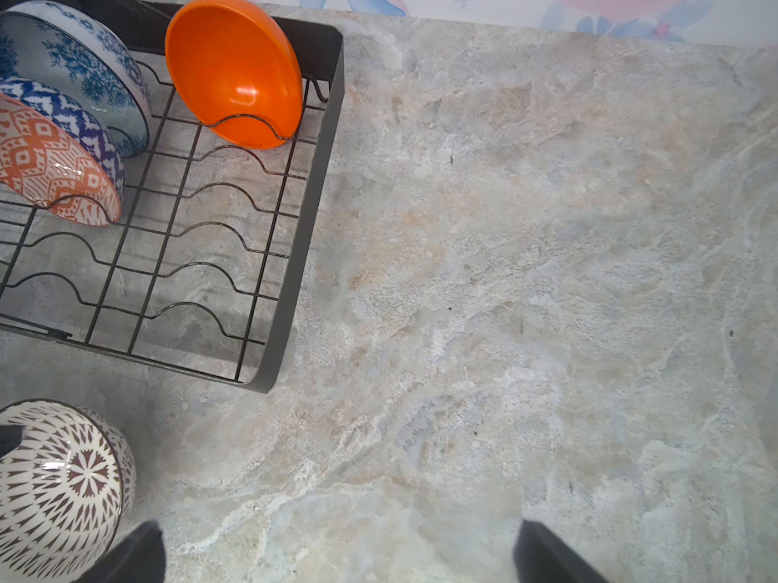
Would the orange bowl seen at 230,55 sit on the right once the photo is rotated through 180 degrees? Answer in JSON. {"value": "yes"}
Does the orange bowl seen at 230,55 fall inside the right half of the frame? Answer in JSON. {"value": "no"}
